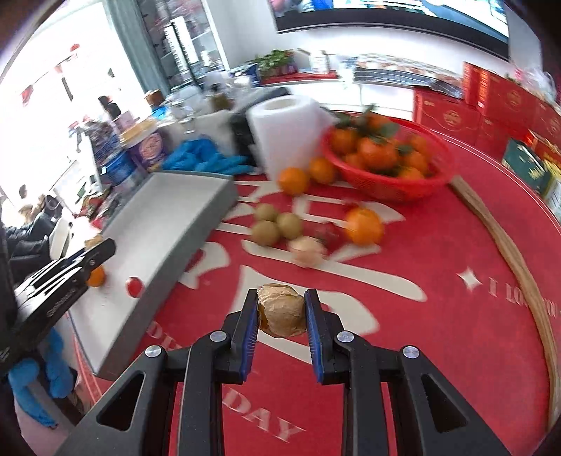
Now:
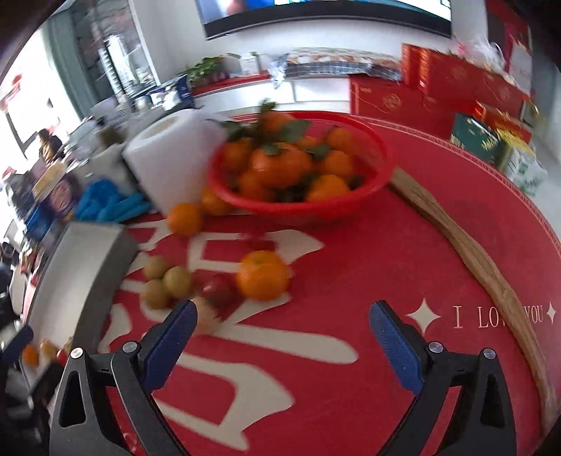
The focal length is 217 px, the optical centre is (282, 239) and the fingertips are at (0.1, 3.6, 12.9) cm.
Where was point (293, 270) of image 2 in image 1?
[382, 231]
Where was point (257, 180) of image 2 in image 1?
[360, 160]
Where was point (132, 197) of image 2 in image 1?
[235, 157]
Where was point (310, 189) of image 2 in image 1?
[399, 174]
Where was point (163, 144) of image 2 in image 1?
[287, 117]
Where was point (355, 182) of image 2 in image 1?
[428, 175]
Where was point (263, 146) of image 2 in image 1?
[369, 136]
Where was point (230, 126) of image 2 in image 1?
[341, 116]
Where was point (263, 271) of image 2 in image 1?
[368, 222]
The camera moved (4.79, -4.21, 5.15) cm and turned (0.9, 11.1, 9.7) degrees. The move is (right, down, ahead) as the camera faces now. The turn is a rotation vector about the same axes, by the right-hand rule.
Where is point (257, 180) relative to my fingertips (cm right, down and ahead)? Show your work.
Match in image 1: (360, 160)
Lens distortion: too large to triangulate
Estimated depth ≈ 16.4 cm
Right of the camera ≈ -2.0 cm
Down from the camera ≈ -4.7 cm
From the fingertips = (right, down, depth) − fingertips = (-2.0, -4.7, 16.4) − (0.1, 3.6, 12.9) = (-2.1, -8.3, 3.5) cm
Between the fingers? no
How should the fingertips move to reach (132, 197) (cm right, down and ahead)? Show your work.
Match in image 1: (235, 157)
Lens distortion: too large to triangulate
Estimated depth ≈ 22.6 cm
Right of the camera ≈ -19.3 cm
Down from the camera ≈ -5.4 cm
From the fingertips = (right, down, depth) − fingertips = (-19.3, -5.4, 22.6) − (0.1, 3.6, 12.9) = (-19.4, -9.0, 9.7) cm
Between the fingers? no
